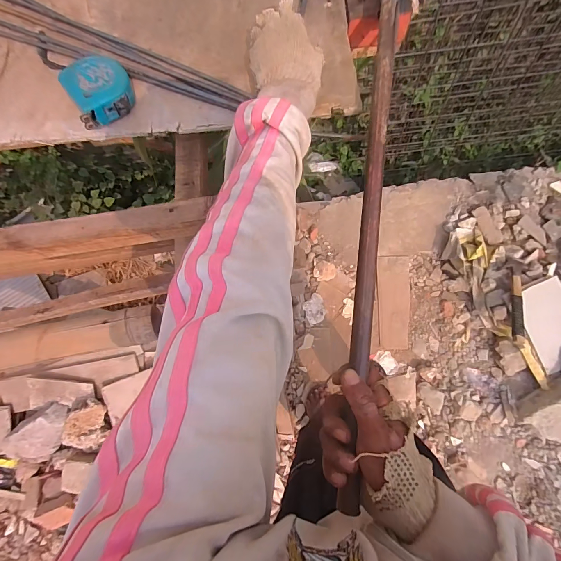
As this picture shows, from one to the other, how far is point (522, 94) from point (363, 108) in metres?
0.789

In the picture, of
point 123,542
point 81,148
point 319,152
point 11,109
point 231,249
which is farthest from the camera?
point 319,152

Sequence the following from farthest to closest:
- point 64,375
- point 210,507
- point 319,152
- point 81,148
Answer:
point 319,152 → point 81,148 → point 64,375 → point 210,507

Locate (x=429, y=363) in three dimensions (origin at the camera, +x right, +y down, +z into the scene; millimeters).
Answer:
(620, 346, 1346)

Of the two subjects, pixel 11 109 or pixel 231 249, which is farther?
pixel 11 109

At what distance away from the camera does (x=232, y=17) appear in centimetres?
47.0

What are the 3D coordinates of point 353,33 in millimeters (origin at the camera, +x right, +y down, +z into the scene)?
(107, -361, 473)

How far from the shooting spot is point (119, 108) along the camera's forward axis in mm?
415

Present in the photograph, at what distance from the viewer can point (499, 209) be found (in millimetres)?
1419

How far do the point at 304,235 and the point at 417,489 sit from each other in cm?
119.9

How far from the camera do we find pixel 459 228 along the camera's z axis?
1.415 metres

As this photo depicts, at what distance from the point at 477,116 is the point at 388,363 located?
53.76 inches

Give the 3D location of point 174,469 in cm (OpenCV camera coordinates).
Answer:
(-5.7, 10.3, 17.5)

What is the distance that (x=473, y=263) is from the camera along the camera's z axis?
53.14 inches

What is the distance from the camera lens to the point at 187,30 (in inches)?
18.47

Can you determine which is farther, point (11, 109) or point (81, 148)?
point (81, 148)

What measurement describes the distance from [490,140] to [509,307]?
1.021 meters

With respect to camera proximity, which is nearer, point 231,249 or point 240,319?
point 240,319

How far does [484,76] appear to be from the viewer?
1530 millimetres

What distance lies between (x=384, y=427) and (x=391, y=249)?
1.272 m

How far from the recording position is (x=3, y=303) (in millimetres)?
1323

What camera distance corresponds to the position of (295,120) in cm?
33.9

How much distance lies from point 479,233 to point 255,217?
4.650 ft
